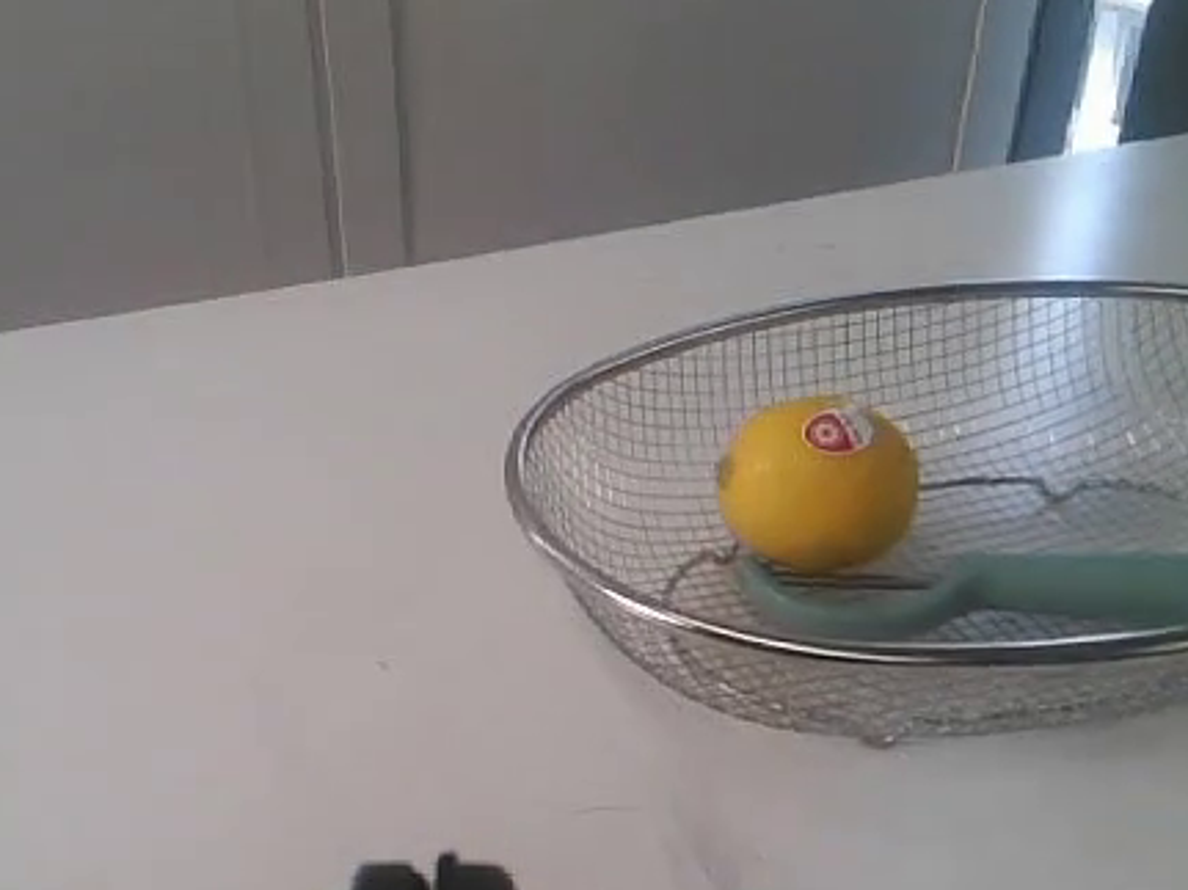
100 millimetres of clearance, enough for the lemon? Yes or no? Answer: yes
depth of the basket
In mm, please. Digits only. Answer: 482
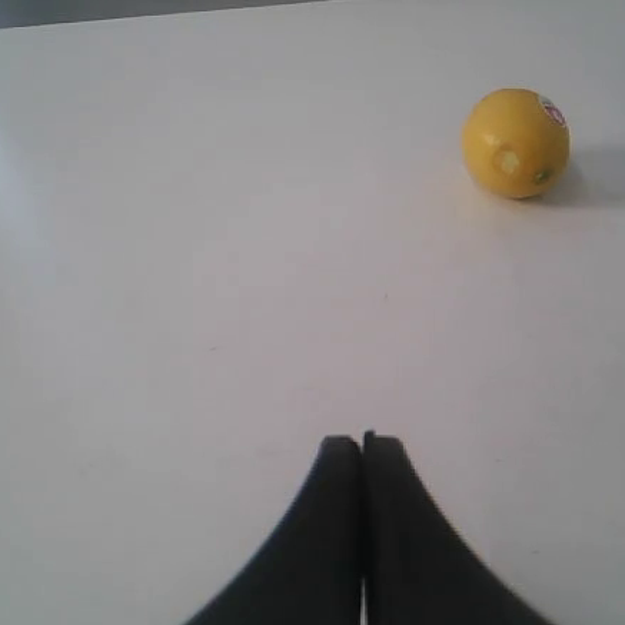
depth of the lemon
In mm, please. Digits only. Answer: 366
